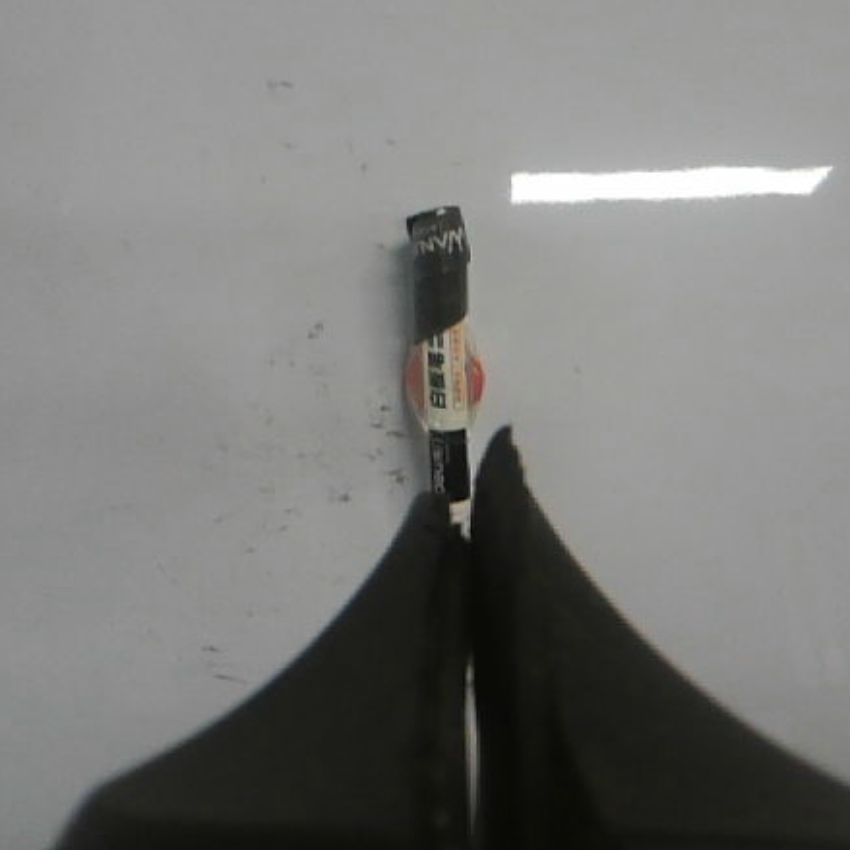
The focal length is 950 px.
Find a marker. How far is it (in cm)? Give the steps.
Position in the image: (444, 376)
Edge pixels: (407, 366), (481, 366)
Apparent size = 481 - 407 = 74 px
Real size: about 2.8 cm
Distance = focal length * real size / apparent size = 950 * 2.8 / 74 = 35.9 cm
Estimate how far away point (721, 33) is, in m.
0.350
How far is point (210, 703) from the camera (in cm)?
38.3
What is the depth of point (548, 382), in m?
0.369
